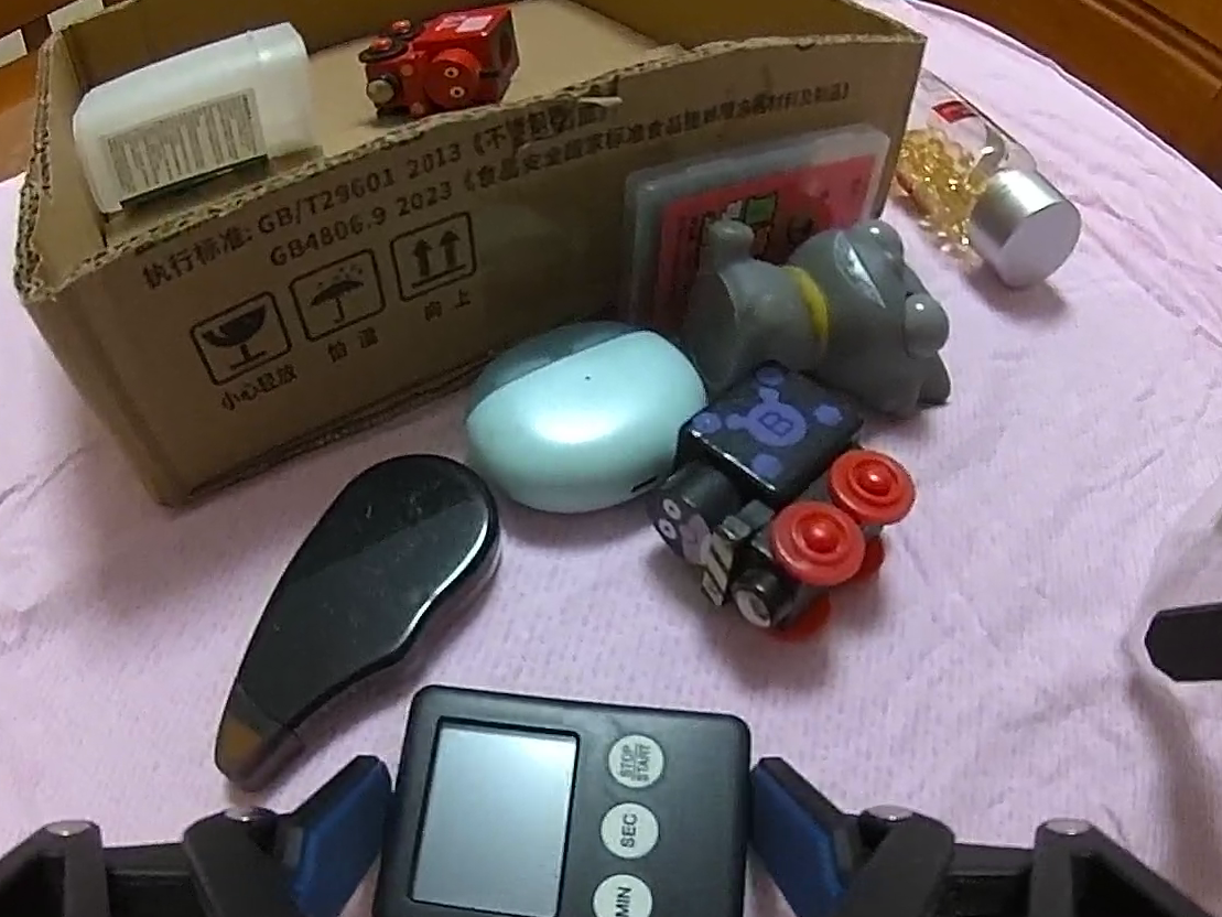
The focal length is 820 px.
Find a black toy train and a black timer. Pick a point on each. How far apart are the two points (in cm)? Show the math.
Black toy train: pixel (775, 511), depth ≈ 16.6 cm
Black timer: pixel (565, 826), depth ≈ 14.7 cm
Difference across the image ≈ 7.3 cm
Depth difference = 16.6 - 14.7 = 1.9 cm
Straight-line distance = √(difference across the image² + depth difference²) = √(7.3² + 1.9²) = 7.5 cm
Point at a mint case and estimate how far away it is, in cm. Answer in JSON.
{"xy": [582, 418], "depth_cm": 18.1}
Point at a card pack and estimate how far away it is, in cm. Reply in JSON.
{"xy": [758, 192], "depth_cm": 19.4}
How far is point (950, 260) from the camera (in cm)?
25.1
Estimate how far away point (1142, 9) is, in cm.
34.5
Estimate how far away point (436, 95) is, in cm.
25.0
